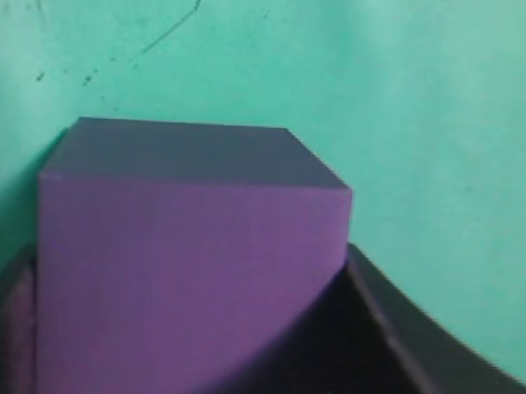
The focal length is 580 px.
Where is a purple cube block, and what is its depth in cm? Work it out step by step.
Location: (191, 237)
Edges: (38, 272), (331, 277)
Span in the image = √((331 - 38)² + (277 - 272)²) = 293 px
Physical span ≈ 5.3 cm
Distance = focal length · physical span / span in the image = 580 · 5.3 / 293 = 10.5 cm
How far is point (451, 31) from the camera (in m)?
0.159
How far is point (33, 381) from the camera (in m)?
0.103
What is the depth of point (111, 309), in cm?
10.4
